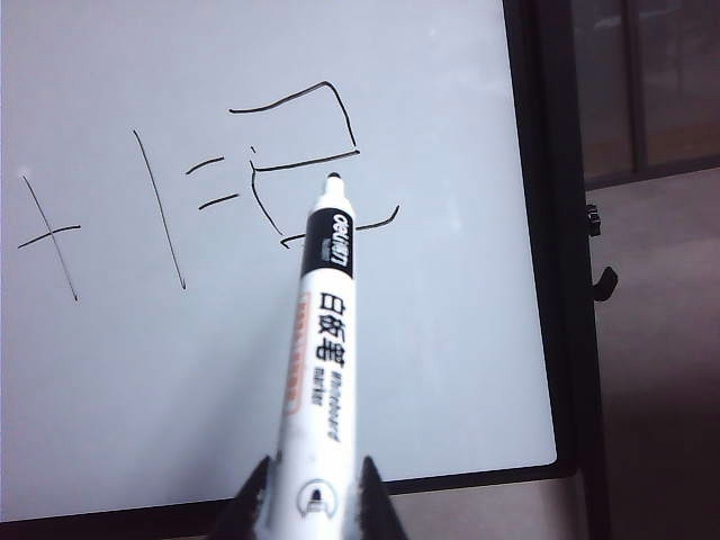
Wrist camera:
So which is further, the spot at (640,124) or the spot at (183,118)?
A. the spot at (183,118)
B. the spot at (640,124)
Answer:
B
Estimate, in the real 3D scene, the distance from the spot at (473,252) to the spot at (578,180).
A. 0.180 metres
B. 0.090 metres
Answer:
B
Farther one, the spot at (156,329) or the spot at (578,180)?
A. the spot at (578,180)
B. the spot at (156,329)
Answer:
B
